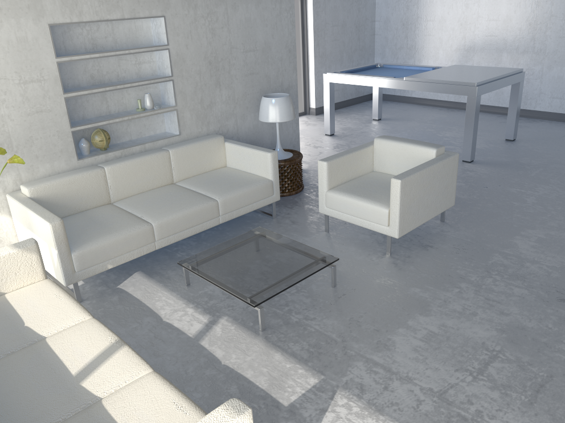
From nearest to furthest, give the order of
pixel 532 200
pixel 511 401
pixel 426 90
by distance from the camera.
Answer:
pixel 511 401 → pixel 532 200 → pixel 426 90

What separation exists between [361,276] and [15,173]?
2.53m

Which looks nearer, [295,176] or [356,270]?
[356,270]

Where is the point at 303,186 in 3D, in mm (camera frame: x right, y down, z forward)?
(211, -245, 4990)

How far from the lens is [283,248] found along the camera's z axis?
3429mm

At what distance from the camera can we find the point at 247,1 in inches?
181

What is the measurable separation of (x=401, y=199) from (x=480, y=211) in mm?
1225

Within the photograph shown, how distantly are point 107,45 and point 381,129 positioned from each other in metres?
4.08

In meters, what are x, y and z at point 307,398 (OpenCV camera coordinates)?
(0.12, 0.89, 2.40)

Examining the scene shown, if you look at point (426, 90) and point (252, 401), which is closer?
point (252, 401)

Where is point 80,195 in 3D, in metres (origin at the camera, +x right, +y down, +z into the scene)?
(-1.48, -0.11, 3.70)

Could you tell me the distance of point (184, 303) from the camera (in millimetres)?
3204

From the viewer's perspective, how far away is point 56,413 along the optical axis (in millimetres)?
1885

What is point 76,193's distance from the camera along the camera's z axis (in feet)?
12.1

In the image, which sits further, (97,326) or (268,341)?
(268,341)

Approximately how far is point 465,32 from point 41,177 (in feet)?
20.8

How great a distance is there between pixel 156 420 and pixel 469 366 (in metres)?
1.57

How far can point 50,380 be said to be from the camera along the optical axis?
2046 mm

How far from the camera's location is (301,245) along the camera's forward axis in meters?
3.45

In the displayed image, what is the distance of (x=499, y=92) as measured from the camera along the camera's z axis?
7377 millimetres

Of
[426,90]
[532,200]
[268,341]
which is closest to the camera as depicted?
[268,341]

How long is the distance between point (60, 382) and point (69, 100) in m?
2.56

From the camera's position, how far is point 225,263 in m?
3.27
